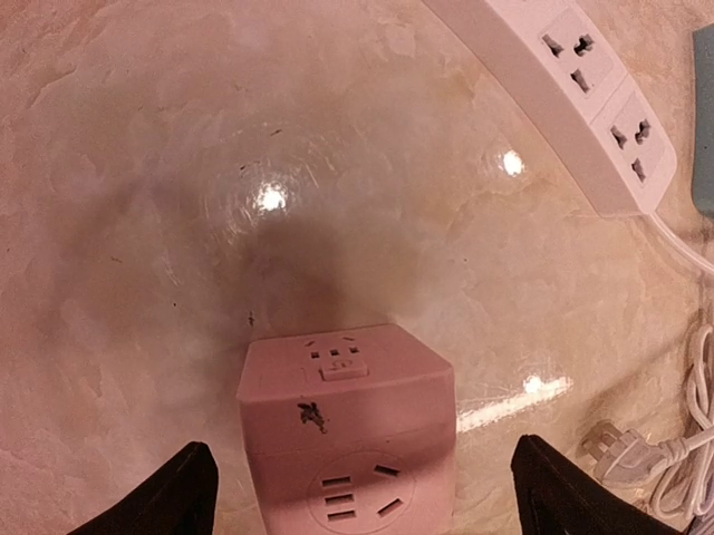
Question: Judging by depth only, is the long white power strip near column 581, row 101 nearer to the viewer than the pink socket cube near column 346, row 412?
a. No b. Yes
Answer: a.

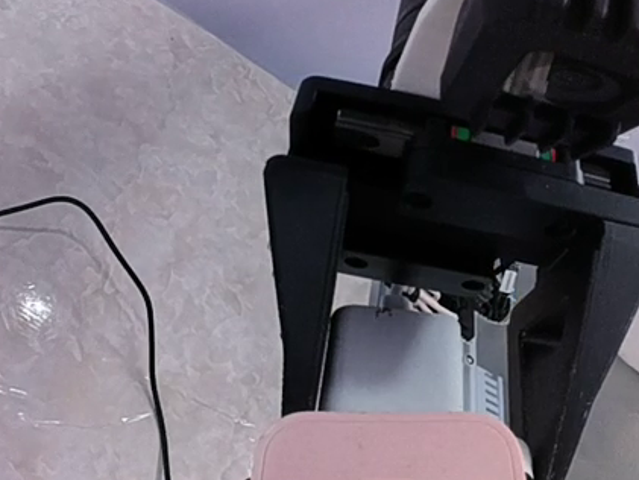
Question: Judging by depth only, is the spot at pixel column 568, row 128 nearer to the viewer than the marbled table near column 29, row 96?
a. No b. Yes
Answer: b.

